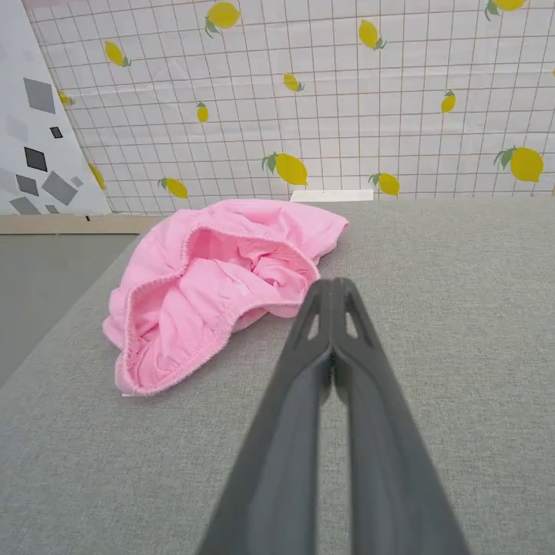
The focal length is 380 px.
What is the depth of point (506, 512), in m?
0.190
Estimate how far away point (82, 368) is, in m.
0.300
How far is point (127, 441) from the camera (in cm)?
24.3
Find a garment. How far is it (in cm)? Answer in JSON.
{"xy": [221, 267], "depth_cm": 30.6}
